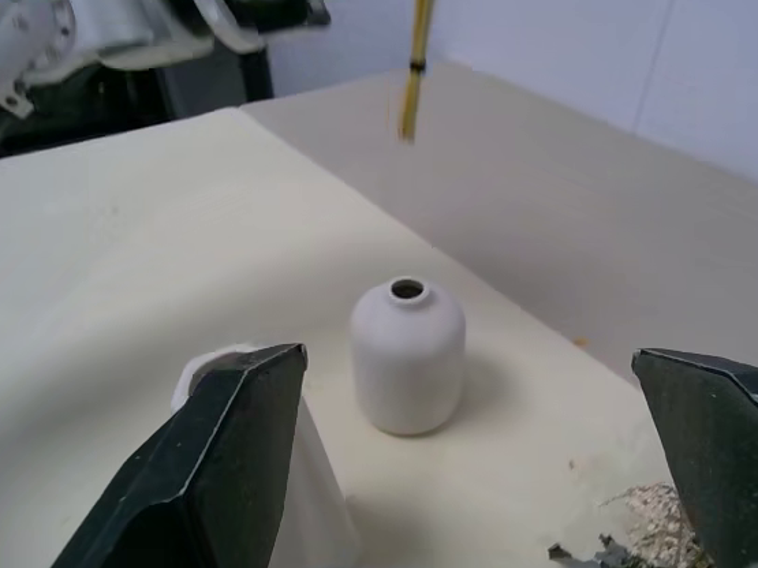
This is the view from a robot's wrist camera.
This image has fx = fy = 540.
<question>In the real world, how wide is the round vase (millimeters)?</question>
<answer>About 68 mm</answer>
<question>Figure out the length of the round vase. (in millimeters)</question>
<answer>About 104 mm</answer>
